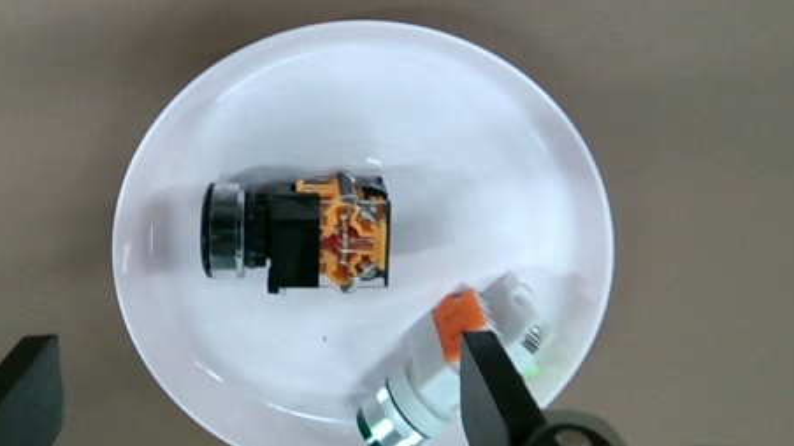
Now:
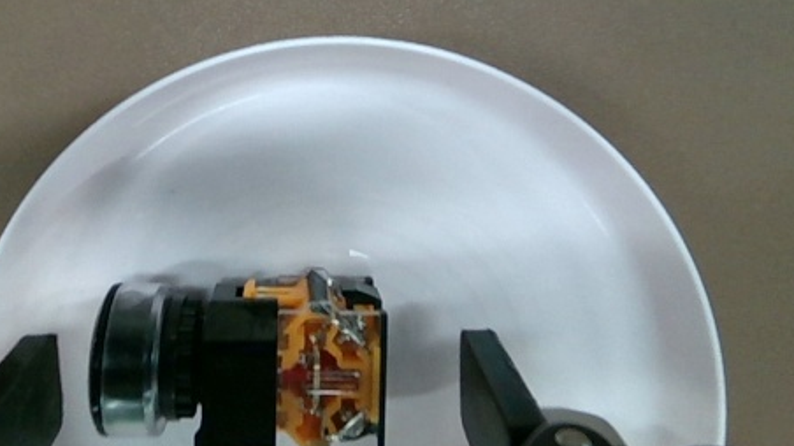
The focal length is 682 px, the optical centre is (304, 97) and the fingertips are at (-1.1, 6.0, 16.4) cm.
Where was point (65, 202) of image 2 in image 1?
[172, 131]
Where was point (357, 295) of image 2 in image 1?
[371, 190]
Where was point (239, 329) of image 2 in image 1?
[294, 212]
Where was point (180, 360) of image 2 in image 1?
[257, 232]
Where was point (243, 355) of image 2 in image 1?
[297, 228]
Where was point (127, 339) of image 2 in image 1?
[223, 219]
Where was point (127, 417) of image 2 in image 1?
[225, 266]
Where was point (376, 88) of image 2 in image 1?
[385, 49]
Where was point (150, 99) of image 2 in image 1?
[228, 63]
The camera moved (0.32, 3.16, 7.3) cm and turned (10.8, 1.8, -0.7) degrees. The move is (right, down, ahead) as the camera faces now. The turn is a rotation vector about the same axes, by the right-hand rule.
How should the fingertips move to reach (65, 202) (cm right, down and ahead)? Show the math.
Match in image 1: (172, 131)
Lens distortion: small
Without the rotation = (172, 131) rotated by (-10.8, -1.8, 0.7) degrees = (144, 262)
Shift in x = 144 − 65 = 79 px
Pixels from centre = 144 − 304 = -160 px
Depth = (focal length × move right − pixels from centre × move ahead) ÷ shift = (682 × 0.32 − (-160) × 7.3) ÷ 79 = (218.24 − (-1168)) ÷ 79 = 1386.24 ÷ 79 = 17.5 cm
Right of the camera = (x − centre x) × depth ÷ focal length = (65 − 304) × 17.5 ÷ 682 = -6.1 cm
Down from the camera = (y − centre y) × depth ÷ focal length = (202 − 97) × 17.5 ÷ 682 = 2.7 cm
Offset = (right, down, depth) − fingertips = (-6.1, 2.7, 17.5) − (-1.1, 6.0, 16.4) = (-5.0, -3.3, 1.1) cm
Would the fingertips close on that exact spot? no
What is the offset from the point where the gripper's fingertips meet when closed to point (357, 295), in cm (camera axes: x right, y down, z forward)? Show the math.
Match in image 1: (371, 190)
Lens distortion: small
Without the rotation = (371, 190) rotated by (-10.8, -1.8, 0.7) degrees = (350, 326)
Shift in y = 326 − 295 = 31 px
Pixels from centre = 326 − 97 = 229 px
Depth = (focal length × move down − pixels from centre × move ahead) ÷ shift = (682 × 3.16 − 229 × 7.3) ÷ 31 = (2155.12 − 1671.7) ÷ 31 = 483.42 ÷ 31 = 15.6 cm
Right of the camera = (x − centre x) × depth ÷ focal length = (357 − 304) × 15.6 ÷ 682 = 1.2 cm
Down from the camera = (y − centre y) × depth ÷ focal length = (295 − 97) × 15.6 ÷ 682 = 4.5 cm
Offset = (right, down, depth) − fingertips = (1.2, 4.5, 15.6) − (-1.1, 6.0, 16.4) = (2.3, -1.5, -0.8) cm
Would the fingertips close on that exact spot? maybe
